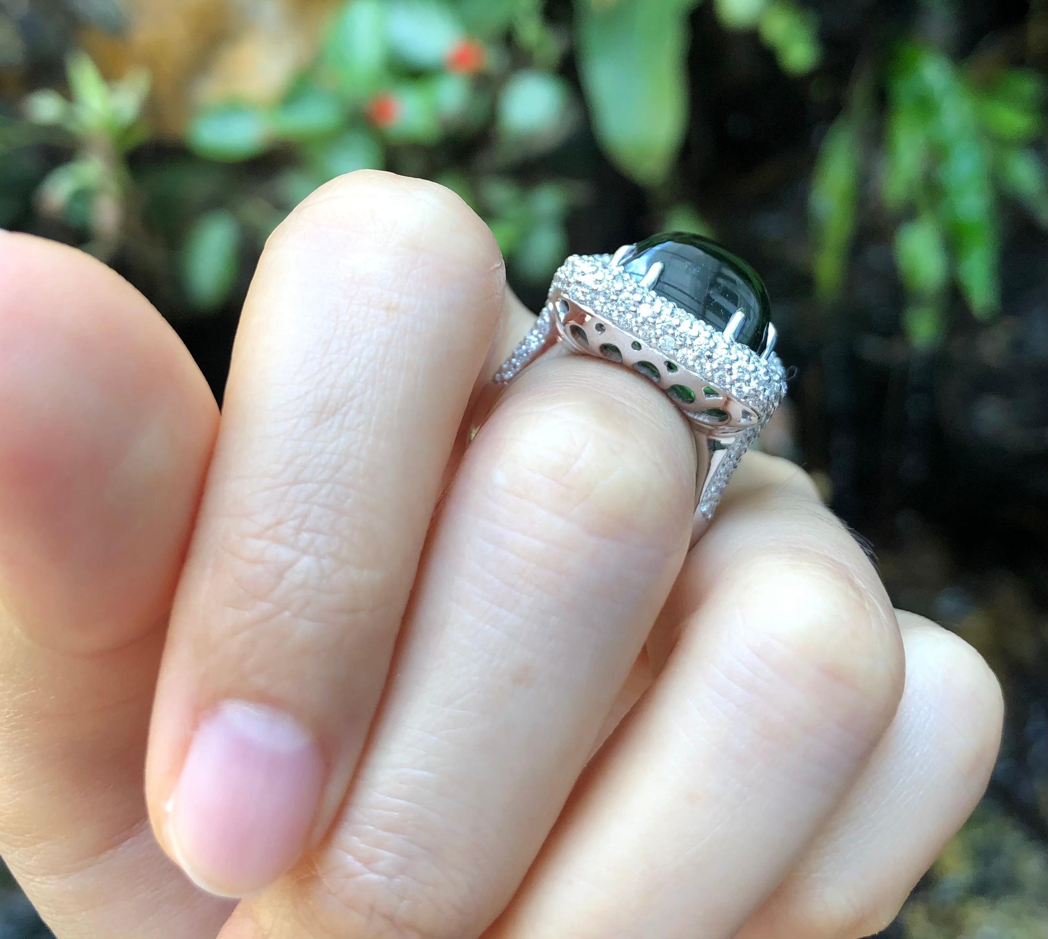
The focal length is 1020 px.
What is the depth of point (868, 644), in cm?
7.4
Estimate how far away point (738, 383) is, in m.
0.074
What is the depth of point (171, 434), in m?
0.061
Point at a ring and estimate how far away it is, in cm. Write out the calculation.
Pixel: (672, 339)
Endpoints: (569, 257), (770, 414)
Apparent size = sqrt((770 - 569)^2 + (414 - 257)^2) = 255 px
Real size ≈ 1.9 cm
Depth = focal length * real size / apparent size = 1020 * 1.9 / 255 = 7.6 cm
